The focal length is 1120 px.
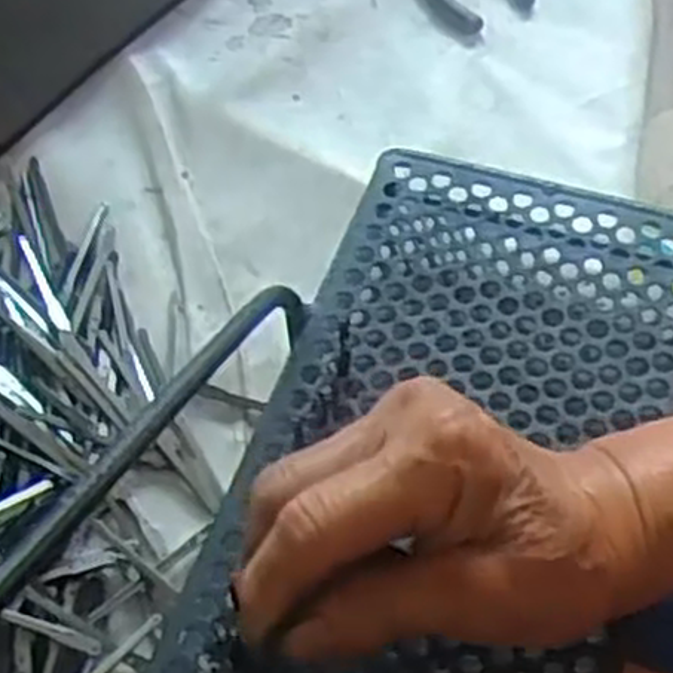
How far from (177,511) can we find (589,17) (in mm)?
345

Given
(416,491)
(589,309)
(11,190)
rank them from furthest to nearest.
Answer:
(11,190) > (589,309) > (416,491)

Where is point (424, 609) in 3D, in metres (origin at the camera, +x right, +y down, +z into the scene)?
(0.024, 0.073, 0.305)

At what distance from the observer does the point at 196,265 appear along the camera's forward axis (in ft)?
1.752

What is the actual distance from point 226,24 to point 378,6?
0.085m

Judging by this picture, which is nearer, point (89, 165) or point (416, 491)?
point (416, 491)

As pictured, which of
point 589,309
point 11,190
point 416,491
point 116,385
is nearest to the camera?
point 416,491

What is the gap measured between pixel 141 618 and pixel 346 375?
12.8 cm

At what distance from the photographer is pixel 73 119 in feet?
1.902

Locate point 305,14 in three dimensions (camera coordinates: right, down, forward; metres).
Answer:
(-0.017, -0.178, 0.611)

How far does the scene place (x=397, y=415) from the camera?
31.5 cm

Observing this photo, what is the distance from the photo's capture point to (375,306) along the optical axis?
44.2 cm

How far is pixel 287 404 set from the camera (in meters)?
0.419

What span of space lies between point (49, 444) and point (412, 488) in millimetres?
224

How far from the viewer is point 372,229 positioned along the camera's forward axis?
1.519ft

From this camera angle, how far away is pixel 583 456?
35.1cm

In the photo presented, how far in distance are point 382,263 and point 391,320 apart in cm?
2.8

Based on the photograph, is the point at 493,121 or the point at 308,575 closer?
the point at 308,575

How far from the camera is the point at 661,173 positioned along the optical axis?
3.966 ft

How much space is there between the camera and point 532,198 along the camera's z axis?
465 millimetres

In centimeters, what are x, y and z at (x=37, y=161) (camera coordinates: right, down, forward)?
(-15.2, -8.9, 56.8)

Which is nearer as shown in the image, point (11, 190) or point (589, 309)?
point (589, 309)

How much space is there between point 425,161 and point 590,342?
0.110 metres
